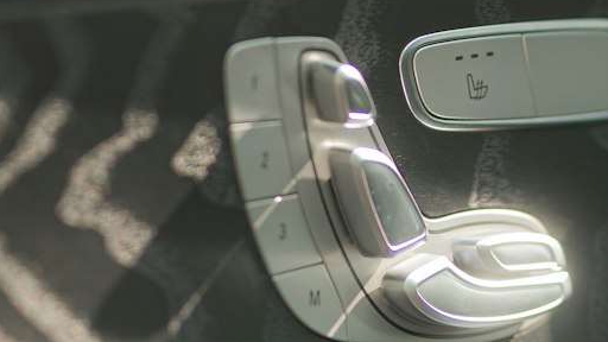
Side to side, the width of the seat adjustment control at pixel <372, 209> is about 0.09 m.
